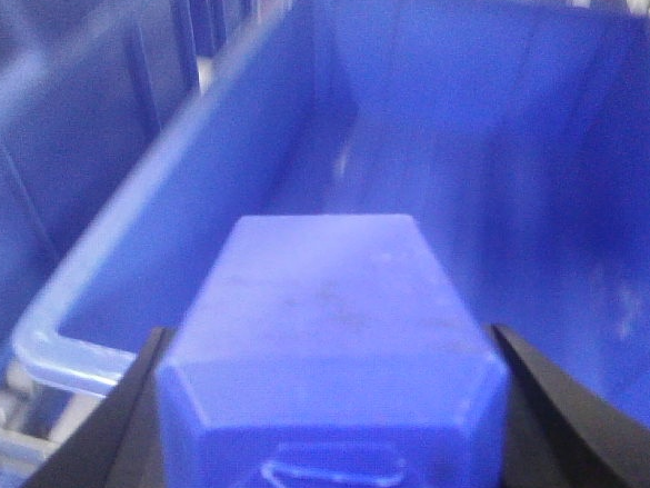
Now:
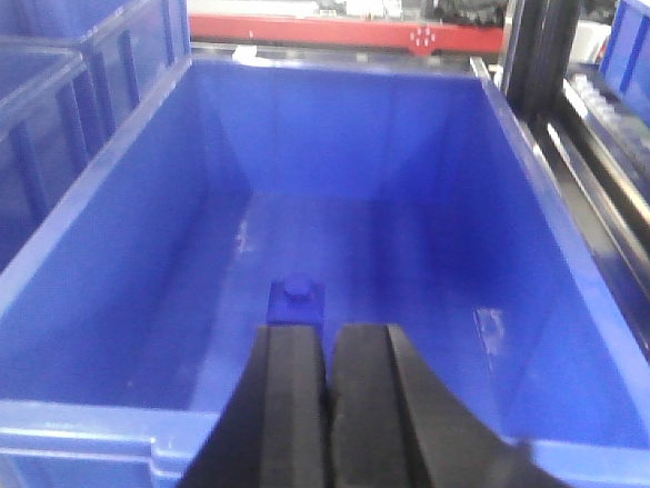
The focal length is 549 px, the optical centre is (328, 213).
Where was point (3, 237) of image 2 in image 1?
[118, 148]
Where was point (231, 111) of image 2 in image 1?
[348, 25]
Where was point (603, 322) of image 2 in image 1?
out of view
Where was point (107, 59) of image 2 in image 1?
out of view
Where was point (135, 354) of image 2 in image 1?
hidden
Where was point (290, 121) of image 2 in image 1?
[411, 41]
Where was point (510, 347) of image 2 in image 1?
[632, 335]
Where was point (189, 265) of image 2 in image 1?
[291, 190]
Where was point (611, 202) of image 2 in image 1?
out of view
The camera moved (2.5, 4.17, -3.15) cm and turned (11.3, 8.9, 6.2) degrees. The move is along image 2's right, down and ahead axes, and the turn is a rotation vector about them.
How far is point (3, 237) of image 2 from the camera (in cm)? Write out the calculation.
In image 1: (118, 148)
Lens distortion: small
Without the rotation = (118, 148) rotated by (-11.3, -8.9, -6.2) degrees = (13, 286)
Parallax in y = 286 − 237 = 49 px
Pixels from centre = 286 − 213 = 73 px
Depth = (focal length × move down − pixels from centre × move ahead) ÷ parallax = (549 × 4.17 − 73 × (-3.15)) ÷ 49 = (2289.33 − (-229.95)) ÷ 49 = 2519.28 ÷ 49 = 51.4 cm
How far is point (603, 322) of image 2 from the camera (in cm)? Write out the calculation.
In image 1: out of view, so can't triangulate
Estimated depth ≈ 30.3 cm
